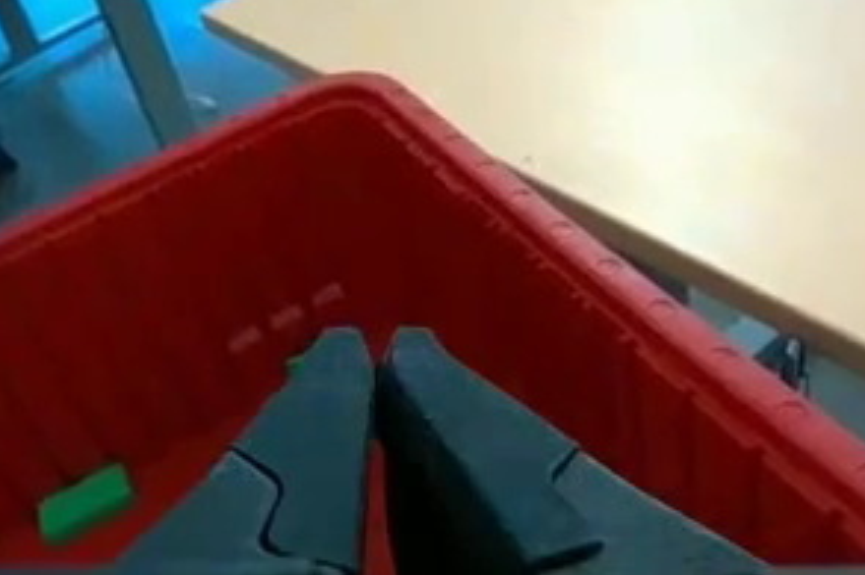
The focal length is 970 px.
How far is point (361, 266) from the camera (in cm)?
58.2
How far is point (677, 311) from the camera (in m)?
0.364
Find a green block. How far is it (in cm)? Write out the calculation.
Pixel: (84, 505)
Opposite edges: (42, 527), (129, 483)
Size in the image = √((129 − 42)² + (527 − 483)²) = 97 px
Real size ≈ 5.6 cm
Depth = focal length × real size / size in the image = 970 × 5.6 / 97 = 56.0 cm
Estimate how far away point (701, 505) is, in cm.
36.0
